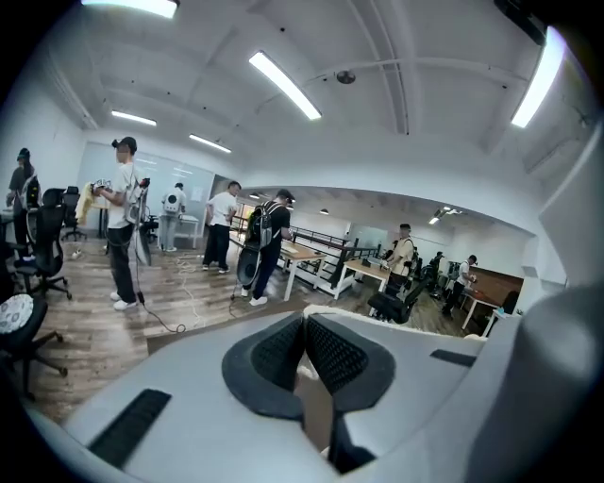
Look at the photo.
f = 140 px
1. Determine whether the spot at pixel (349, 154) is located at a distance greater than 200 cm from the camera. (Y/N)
Y
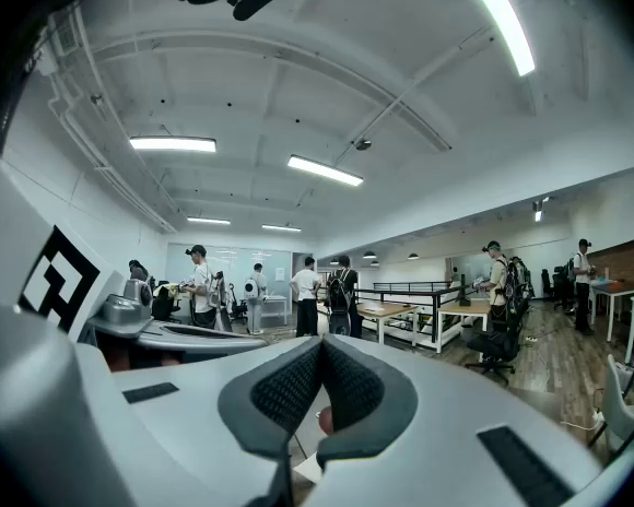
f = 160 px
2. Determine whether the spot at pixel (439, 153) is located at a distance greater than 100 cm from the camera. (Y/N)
Y
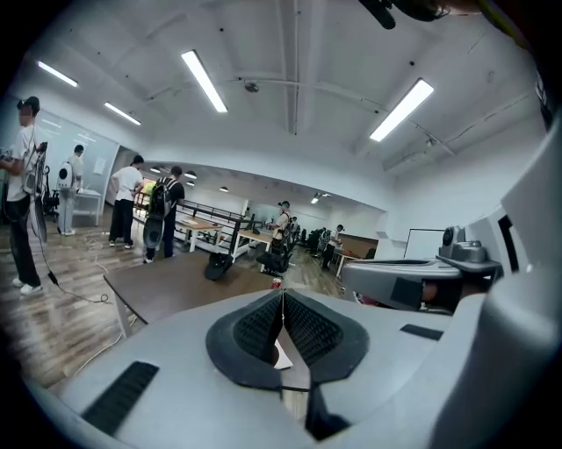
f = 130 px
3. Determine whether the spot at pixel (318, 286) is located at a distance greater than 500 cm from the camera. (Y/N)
N
